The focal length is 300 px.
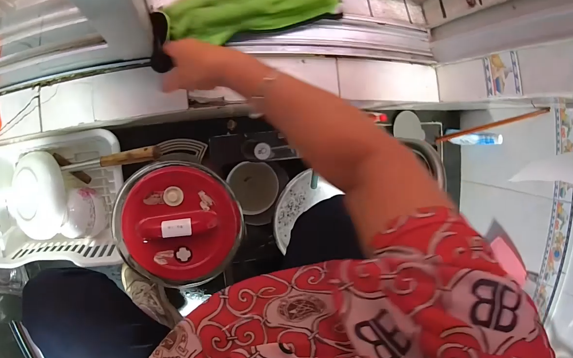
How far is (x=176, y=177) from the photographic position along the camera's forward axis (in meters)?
0.38

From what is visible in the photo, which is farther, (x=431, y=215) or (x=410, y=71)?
(x=410, y=71)

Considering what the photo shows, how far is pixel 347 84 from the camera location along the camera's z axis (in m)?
0.48

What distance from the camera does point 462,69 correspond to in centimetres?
46.6

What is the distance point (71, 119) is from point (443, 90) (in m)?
0.67

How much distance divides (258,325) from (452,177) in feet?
2.89

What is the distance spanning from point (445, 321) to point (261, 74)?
0.28 metres

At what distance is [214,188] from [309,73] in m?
0.23

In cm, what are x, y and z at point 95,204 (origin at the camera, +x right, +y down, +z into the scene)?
(-39.7, 5.7, 53.5)

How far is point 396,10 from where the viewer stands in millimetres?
510

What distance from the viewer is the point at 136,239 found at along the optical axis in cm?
36.9

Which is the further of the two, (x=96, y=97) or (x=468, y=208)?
(x=468, y=208)

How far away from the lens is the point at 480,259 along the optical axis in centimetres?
18.2

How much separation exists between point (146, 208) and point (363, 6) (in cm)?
50.9

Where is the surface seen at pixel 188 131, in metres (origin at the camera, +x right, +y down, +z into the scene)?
(-0.471, -0.230, 1.388)

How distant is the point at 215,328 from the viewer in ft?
0.89

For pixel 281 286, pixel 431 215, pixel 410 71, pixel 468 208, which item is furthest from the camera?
pixel 468 208

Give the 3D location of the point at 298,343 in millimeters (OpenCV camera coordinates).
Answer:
(13, 137, 223)

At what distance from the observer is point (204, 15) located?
374 mm

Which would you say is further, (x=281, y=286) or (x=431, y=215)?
(x=281, y=286)

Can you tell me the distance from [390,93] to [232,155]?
38.4cm

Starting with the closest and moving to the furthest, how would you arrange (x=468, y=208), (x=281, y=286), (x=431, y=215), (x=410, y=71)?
1. (x=431, y=215)
2. (x=281, y=286)
3. (x=410, y=71)
4. (x=468, y=208)

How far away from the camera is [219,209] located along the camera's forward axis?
1.324ft
